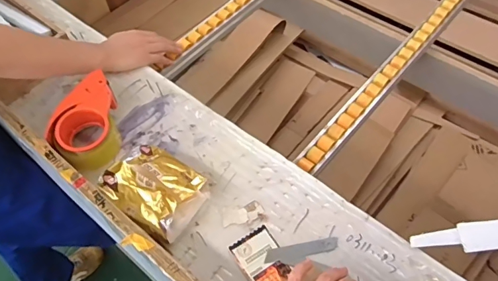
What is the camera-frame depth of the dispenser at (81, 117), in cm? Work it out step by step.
Edges: (107, 79), (47, 142)
Actual size parallel to the image plane ≈ 14.4 cm
Size in pixels = √((107 − 47)² + (142 − 79)²) = 87 px
Focal length ≈ 410 px
Distance from the camera = focal length × actual size ÷ size in pixels = 410 × 14.4 ÷ 87 = 67.9 cm
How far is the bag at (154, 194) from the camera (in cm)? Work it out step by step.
Edges: (111, 166), (188, 224)
Actual size parallel to the image plane ≈ 14.4 cm
Size in pixels = √((188 − 111)² + (224 − 166)²) = 96 px
Distance from the camera = focal length × actual size ÷ size in pixels = 410 × 14.4 ÷ 96 = 61.5 cm
